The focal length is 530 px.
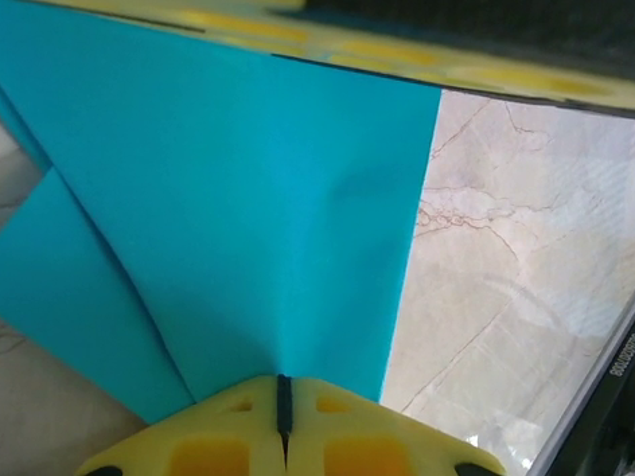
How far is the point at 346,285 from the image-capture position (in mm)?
104

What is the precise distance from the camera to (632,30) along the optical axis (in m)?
0.026

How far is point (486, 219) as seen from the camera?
15.3 centimetres

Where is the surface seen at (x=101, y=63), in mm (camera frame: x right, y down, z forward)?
(-26, -21, 61)

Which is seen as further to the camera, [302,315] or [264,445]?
[302,315]

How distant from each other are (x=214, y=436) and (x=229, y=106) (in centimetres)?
4.7

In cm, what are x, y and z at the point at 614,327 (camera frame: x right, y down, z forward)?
(16.5, 5.0, 30.8)

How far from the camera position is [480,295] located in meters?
0.160

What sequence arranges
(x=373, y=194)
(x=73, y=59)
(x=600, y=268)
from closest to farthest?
1. (x=73, y=59)
2. (x=373, y=194)
3. (x=600, y=268)

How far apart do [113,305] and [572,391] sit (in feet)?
0.824

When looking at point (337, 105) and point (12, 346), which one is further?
point (337, 105)

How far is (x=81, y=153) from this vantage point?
0.204ft

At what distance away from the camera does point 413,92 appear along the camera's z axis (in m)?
0.107

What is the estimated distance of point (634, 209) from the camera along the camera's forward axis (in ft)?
0.963

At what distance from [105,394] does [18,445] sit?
0.039 ft

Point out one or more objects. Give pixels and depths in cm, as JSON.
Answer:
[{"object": "rail post", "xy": [622, 305], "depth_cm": 31.4}]

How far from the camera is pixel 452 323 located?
149 millimetres
